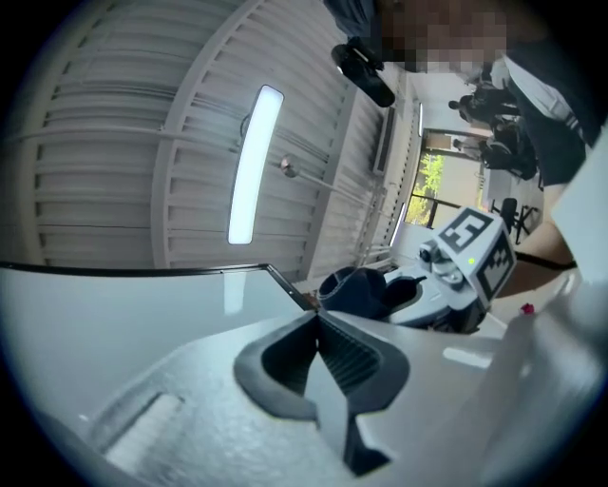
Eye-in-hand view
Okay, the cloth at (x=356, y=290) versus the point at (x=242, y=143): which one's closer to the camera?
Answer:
Comparing how far the cloth at (x=356, y=290) and the point at (x=242, y=143) are from the camera, the nearer is the cloth at (x=356, y=290).
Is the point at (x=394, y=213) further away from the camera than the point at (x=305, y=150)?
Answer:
yep
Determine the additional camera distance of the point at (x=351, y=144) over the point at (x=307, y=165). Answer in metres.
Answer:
Subtracting the depth of the point at (x=307, y=165) from that of the point at (x=351, y=144) gives 0.3 m.
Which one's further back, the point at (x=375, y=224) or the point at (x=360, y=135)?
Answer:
Measured from the camera, the farther of the point at (x=375, y=224) and the point at (x=360, y=135) is the point at (x=375, y=224).
